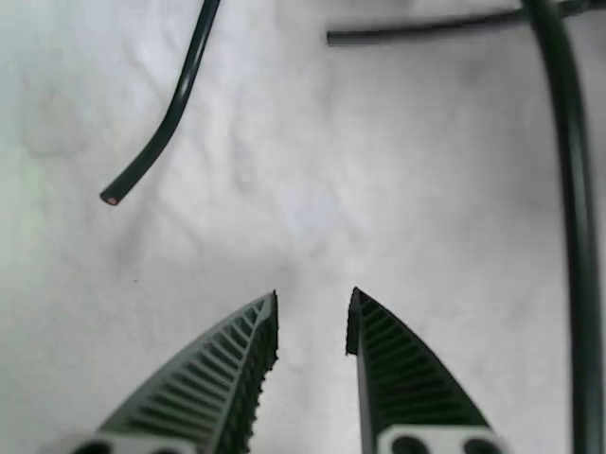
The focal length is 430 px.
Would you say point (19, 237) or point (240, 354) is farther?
point (19, 237)

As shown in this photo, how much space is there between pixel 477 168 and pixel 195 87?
0.093 meters

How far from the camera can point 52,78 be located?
0.483ft

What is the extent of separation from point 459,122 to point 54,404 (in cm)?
17.2

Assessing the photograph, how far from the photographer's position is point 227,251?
0.146 m

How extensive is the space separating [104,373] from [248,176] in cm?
8.9

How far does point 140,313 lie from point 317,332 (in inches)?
2.46

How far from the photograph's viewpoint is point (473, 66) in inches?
5.10

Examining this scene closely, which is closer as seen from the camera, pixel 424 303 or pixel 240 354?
pixel 240 354

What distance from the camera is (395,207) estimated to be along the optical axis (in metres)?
0.137

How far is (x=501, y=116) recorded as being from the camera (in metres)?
0.130

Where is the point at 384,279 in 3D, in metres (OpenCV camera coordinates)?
(0.030, 0.019, 0.141)

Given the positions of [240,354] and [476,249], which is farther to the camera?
[476,249]

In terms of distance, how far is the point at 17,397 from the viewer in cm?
16.1

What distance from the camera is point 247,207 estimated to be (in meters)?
0.143

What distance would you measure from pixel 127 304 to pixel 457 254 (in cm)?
11.3

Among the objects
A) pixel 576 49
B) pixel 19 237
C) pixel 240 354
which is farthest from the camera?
pixel 19 237

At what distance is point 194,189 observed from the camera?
14.5 centimetres

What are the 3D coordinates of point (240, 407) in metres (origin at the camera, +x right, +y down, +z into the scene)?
(-0.011, 0.039, 0.091)

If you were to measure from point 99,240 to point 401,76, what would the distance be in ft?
0.376

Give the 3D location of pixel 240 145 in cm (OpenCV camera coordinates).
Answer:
(-1.8, -2.5, 14.1)

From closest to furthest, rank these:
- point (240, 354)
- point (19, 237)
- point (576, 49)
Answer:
point (240, 354) < point (576, 49) < point (19, 237)

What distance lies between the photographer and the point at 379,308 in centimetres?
12.2
